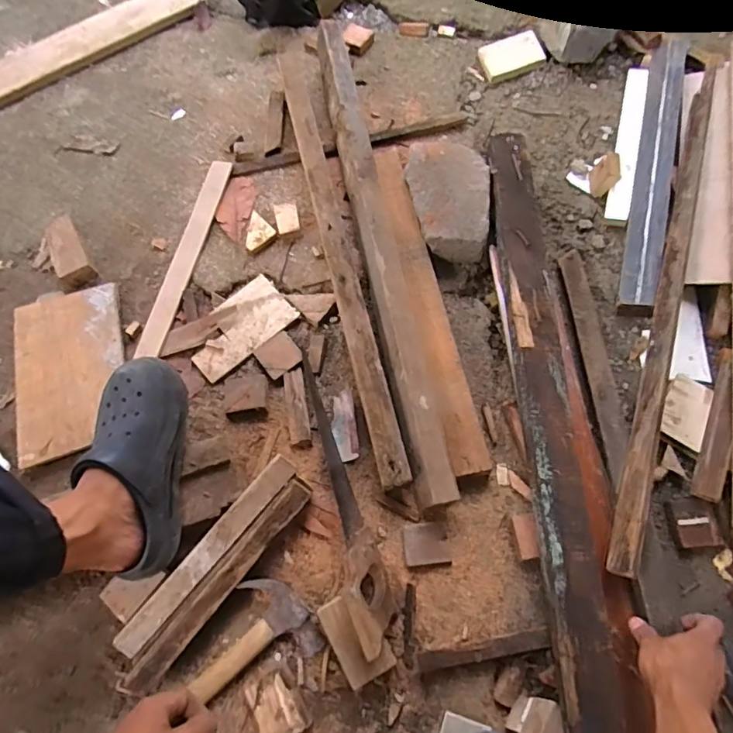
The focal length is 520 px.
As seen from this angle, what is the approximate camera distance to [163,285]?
2.883ft

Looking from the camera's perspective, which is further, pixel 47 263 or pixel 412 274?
pixel 47 263

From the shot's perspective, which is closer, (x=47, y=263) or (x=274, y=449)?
(x=274, y=449)

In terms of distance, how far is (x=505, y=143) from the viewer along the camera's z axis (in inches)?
33.07

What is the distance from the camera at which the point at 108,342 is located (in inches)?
32.69

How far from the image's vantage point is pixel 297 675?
2.153ft

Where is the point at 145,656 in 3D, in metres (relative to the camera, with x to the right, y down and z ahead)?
(-0.273, 0.358, 0.643)

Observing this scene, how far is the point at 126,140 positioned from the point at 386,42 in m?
0.559

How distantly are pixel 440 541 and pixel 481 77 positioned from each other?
2.864 feet

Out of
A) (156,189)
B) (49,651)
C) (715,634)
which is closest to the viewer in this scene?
(715,634)

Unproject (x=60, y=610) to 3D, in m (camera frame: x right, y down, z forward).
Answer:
(-0.413, 0.330, 0.705)

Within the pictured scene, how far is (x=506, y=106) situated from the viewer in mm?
998

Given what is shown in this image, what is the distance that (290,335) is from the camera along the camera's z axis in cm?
84.5

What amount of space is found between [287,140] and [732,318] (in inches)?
31.09

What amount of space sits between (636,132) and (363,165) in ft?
1.592

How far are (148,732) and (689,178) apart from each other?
3.249ft

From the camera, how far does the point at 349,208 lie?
898 mm

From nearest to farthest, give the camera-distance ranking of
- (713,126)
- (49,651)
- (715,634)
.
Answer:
(715,634) < (49,651) < (713,126)

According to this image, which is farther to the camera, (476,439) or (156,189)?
(156,189)

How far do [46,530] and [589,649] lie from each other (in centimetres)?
59.7

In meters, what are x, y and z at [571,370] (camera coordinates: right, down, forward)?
(0.290, 0.006, 0.738)

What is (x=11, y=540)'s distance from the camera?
476mm

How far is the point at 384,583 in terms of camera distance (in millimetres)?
672
